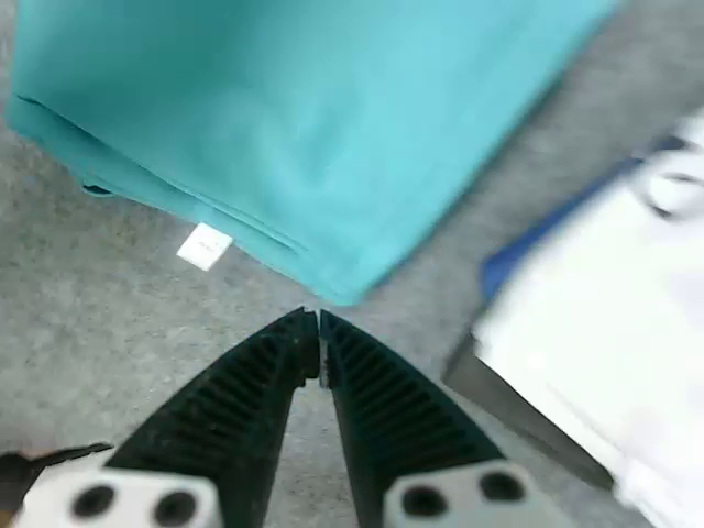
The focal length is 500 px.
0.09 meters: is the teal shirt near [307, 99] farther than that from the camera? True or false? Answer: True
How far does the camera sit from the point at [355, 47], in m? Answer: 0.191
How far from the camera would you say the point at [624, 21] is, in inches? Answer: 7.4
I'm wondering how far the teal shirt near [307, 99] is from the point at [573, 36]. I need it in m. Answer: 0.103
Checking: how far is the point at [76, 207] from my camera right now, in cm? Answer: 21.7
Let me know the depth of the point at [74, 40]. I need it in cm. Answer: 18.7
